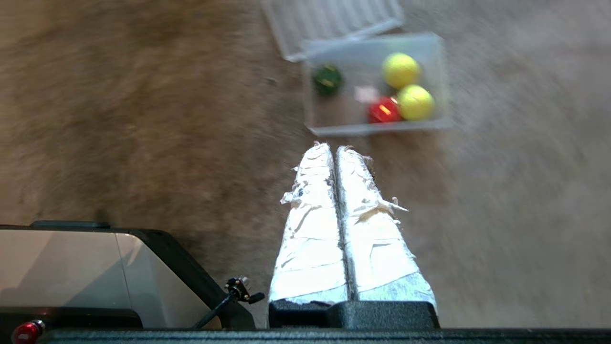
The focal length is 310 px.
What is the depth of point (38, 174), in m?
0.633
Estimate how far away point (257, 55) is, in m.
0.659
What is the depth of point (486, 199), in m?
0.625
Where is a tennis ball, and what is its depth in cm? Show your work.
Position in the image: (399, 67)
Opposite edges: (383, 75), (417, 64)
Span in the image = √((417 - 383)² + (75 - 64)²) = 36 px
True span ≈ 6.7 cm
Depth = focal length · true span / span in the image = 310 · 6.7 / 36 = 57.7 cm
